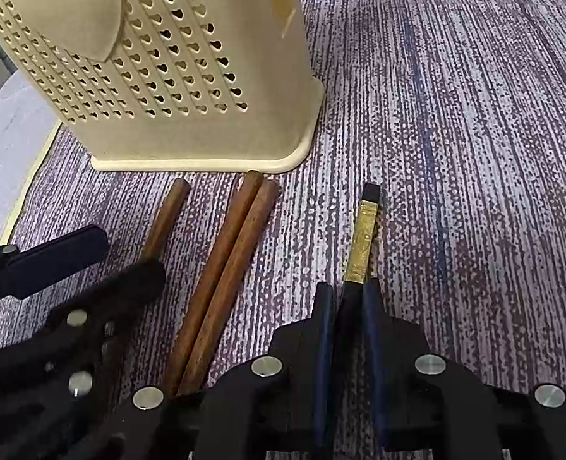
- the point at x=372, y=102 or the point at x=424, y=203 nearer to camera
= point at x=424, y=203
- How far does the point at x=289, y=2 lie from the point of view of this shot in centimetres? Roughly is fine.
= 13
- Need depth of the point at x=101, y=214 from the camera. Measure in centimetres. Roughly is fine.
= 19
